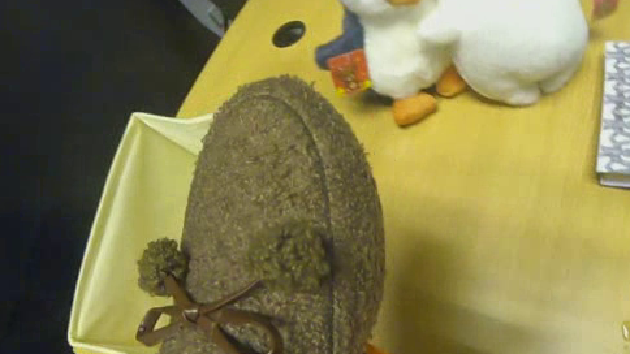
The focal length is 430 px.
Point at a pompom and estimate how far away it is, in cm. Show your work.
Pixel: (288, 258)
Edges: (247, 255), (328, 255)
Size in pixels = 328 - 247 = 81 px
Physical size: about 2.3 cm
Distance = focal length * physical size / size in pixels = 430 * 2.3 / 81 = 12.2 cm
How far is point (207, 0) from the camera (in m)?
1.12
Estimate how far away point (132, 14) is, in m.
0.83
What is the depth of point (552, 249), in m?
0.36
